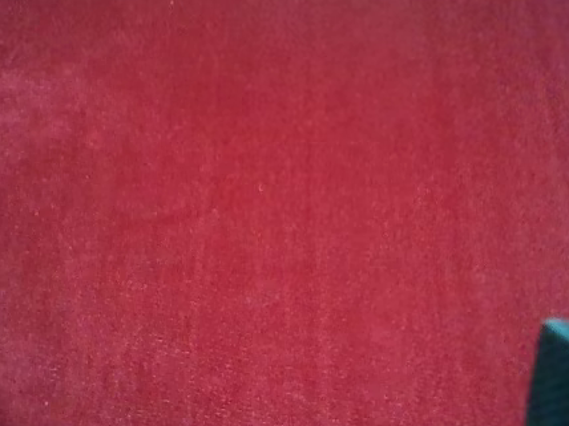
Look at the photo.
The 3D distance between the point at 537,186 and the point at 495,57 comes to 9.5 cm.
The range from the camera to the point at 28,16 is 52.5 cm.
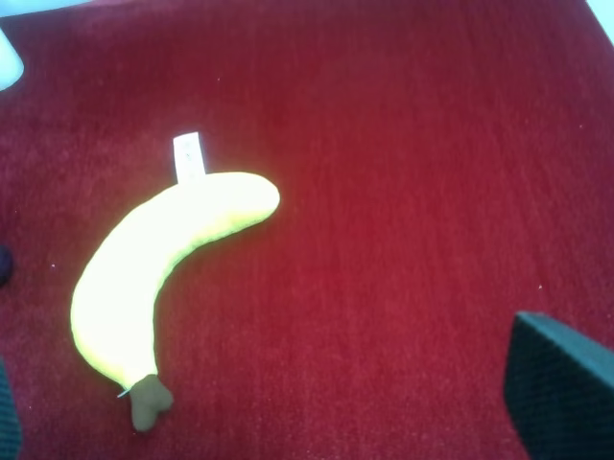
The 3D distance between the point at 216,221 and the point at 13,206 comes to 17.1 cm.
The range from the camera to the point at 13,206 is 46.1 cm.
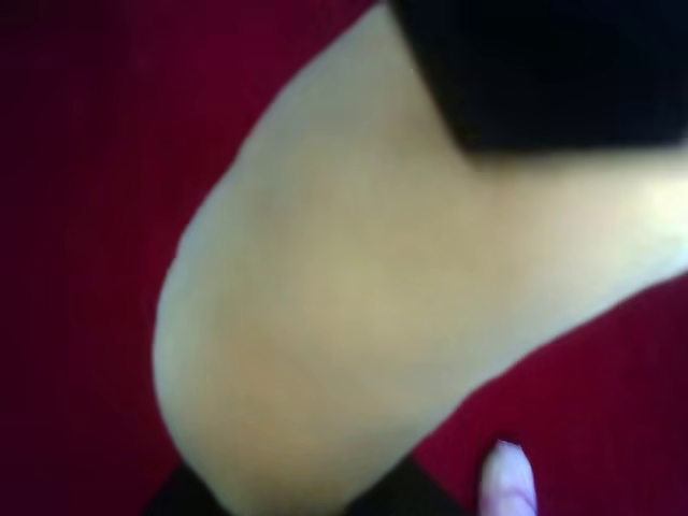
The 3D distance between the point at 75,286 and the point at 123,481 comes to 9.1 cm.
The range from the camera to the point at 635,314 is 37.8 cm.
